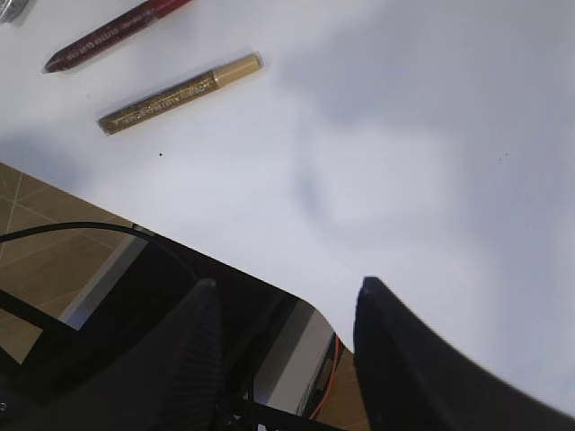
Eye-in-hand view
Estimate the distance from the camera to the spot at pixel (384,84). (Unit: millimetres) Answer in JSON.
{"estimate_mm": 298}
What distance separates the spot at pixel (492,128) from the camera in millimetres? Answer in JSON.
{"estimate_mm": 289}
Would the spot at pixel (367,374) be more than 200 mm from the camera in this shot? Answer in JSON.
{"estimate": false}
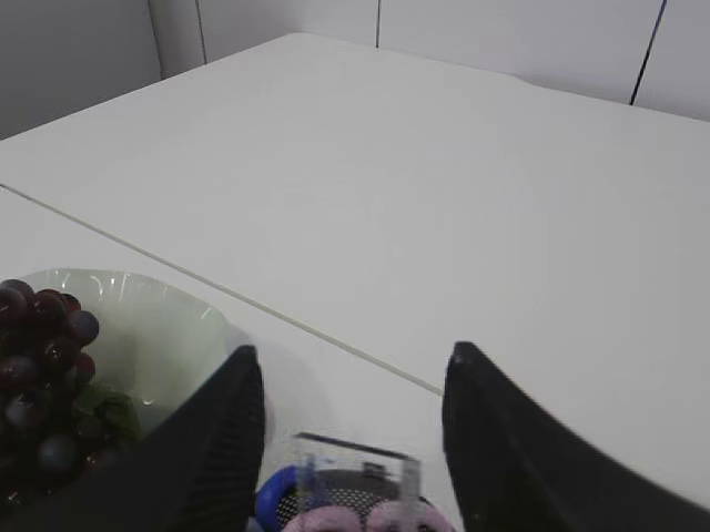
Estimate the distance from the camera to the spot at pixel (570,52). (Unit: millimetres) Answer in JSON.
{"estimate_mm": 762}
What distance separates the spot at pixel (85,72) from the camera in millimetres? Answer in JSON.
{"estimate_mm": 1097}
Would the spot at pixel (43,120) be more than 400 mm from the camera in this shot? Answer in JSON.
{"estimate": true}
